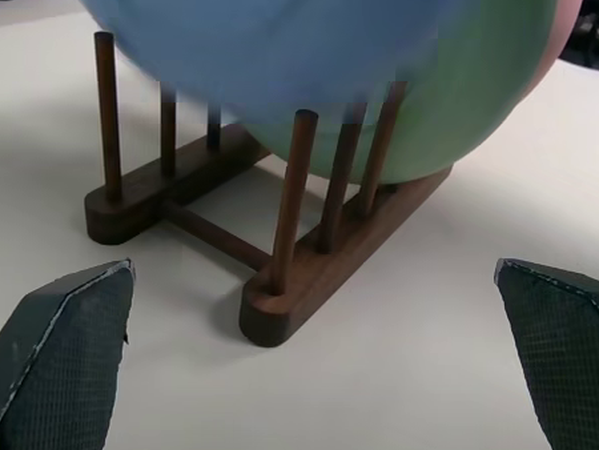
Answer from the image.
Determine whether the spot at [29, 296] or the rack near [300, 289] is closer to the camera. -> The spot at [29, 296].
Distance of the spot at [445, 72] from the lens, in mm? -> 228 millimeters.
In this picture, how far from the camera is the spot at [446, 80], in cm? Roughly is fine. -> 23 centimeters.
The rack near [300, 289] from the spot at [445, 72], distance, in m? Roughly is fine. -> 0.11 meters.
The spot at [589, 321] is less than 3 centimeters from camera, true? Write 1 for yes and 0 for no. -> 0
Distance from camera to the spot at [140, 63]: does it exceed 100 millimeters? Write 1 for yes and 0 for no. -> 1
